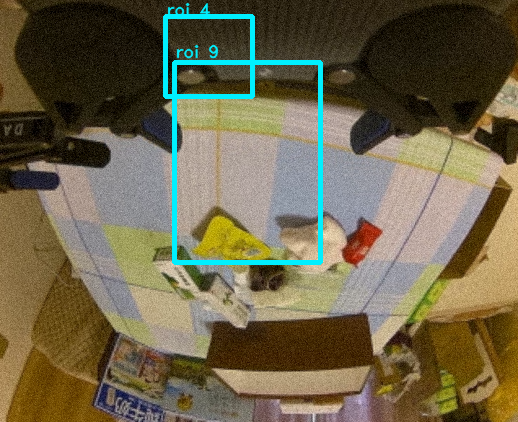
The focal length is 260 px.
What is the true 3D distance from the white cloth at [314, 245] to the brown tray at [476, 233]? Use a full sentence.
The distance from the white cloth at [314, 245] to the brown tray at [476, 233] is 602mm.

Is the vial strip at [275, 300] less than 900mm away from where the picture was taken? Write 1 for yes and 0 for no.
1

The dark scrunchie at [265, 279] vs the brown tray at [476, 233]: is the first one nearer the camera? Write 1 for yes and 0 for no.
1

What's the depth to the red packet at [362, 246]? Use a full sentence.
The distance between the lens and the red packet at [362, 246] is 335mm.

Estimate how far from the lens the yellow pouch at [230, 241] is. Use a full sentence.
The yellow pouch at [230, 241] is at a depth of 369mm.

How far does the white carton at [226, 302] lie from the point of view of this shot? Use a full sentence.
The white carton at [226, 302] sits 445mm from the camera.

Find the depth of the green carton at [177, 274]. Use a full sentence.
The distance from the camera to the green carton at [177, 274] is 415mm.

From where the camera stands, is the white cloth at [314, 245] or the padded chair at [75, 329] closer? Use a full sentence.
Measured from the camera, the closer of the white cloth at [314, 245] and the padded chair at [75, 329] is the white cloth.

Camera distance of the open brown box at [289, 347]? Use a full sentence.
The distance between the lens and the open brown box at [289, 347] is 462mm.

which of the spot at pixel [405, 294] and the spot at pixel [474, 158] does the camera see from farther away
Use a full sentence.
Seen from the camera, of the spot at pixel [405, 294] and the spot at pixel [474, 158] the further one is the spot at pixel [405, 294].

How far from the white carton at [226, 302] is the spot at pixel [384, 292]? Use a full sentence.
The spot at pixel [384, 292] and the white carton at [226, 302] sit about 299mm from each other.

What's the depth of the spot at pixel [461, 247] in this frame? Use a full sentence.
The spot at pixel [461, 247] sits 617mm from the camera.

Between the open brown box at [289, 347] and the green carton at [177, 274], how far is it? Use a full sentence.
The 3D distance between the green carton at [177, 274] and the open brown box at [289, 347] comes to 262mm.

